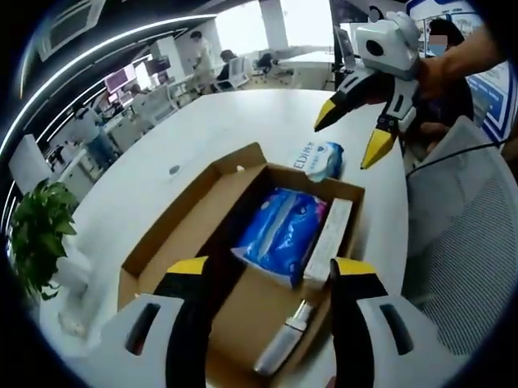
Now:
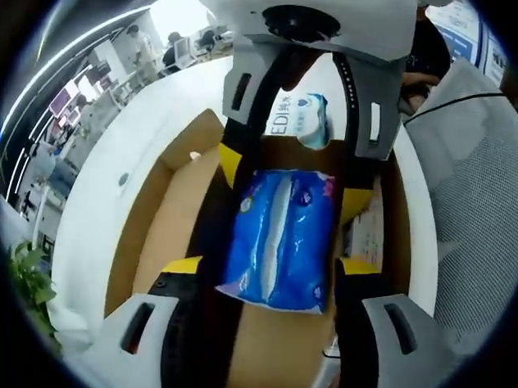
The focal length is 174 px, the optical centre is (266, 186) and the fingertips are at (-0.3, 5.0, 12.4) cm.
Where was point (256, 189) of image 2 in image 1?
[274, 198]
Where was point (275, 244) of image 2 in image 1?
[275, 230]
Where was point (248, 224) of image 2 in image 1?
[263, 216]
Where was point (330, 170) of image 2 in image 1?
[324, 198]
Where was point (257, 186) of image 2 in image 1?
[275, 196]
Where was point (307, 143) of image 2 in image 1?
[312, 178]
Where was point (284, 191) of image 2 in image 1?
[290, 202]
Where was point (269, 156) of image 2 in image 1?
[286, 180]
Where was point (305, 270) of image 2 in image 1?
[288, 249]
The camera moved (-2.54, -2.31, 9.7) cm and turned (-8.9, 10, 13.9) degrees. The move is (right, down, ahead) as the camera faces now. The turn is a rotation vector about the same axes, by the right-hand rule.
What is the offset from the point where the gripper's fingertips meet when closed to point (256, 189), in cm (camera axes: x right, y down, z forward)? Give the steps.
In image 1: (274, 198)
Lens distortion: small
Without the rotation = (274, 198) rotated by (8.9, -10, -13.9) degrees = (243, 173)
Parallax in y = 173 - 189 = -16 px
Pixels from centre = 173 - 186 = -13 px
Depth = (focal length * move down - pixels from centre * move ahead) / parallax = (174 * (-2.31) - (-13) * 9.7) / (-16) = (-401.94 - (-126.1)) / (-16) = -275.84 / (-16) = 17.2 cm
Right of the camera = (x - centre x) * depth / focal length = (256 - 266) * 17.2 / 174 = -1.0 cm
Down from the camera = (y - centre y) * depth / focal length = (189 - 186) * 17.2 / 174 = 0.3 cm
From the fingertips = (right, down, depth) - fingertips = (-1.0, 0.3, 17.2) - (-0.3, 5.0, 12.4) = (-0.7, -4.7, 4.8) cm
Between the fingers? no
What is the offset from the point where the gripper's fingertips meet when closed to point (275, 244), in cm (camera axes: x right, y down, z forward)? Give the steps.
In image 1: (275, 230)
Lens distortion: small
Without the rotation = (275, 230) rotated by (8.9, -10, -13.9) degrees = (252, 203)
Parallax in y = 203 - 244 = -41 px
Pixels from centre = 203 - 186 = 17 px
Depth = (focal length * move down - pixels from centre * move ahead) / parallax = (174 * (-2.31) - 17 * 9.7) / (-41) = (-401.94 - 164.9) / (-41) = -566.84 / (-41) = 13.8 cm
Right of the camera: about 0.8 cm
Down from the camera: about 4.8 cm
From the fingertips = (right, down, depth) - fingertips = (0.8, 4.8, 13.8) - (-0.3, 5.0, 12.4) = (1.1, -0.2, 1.4) cm
Between the fingers? maybe
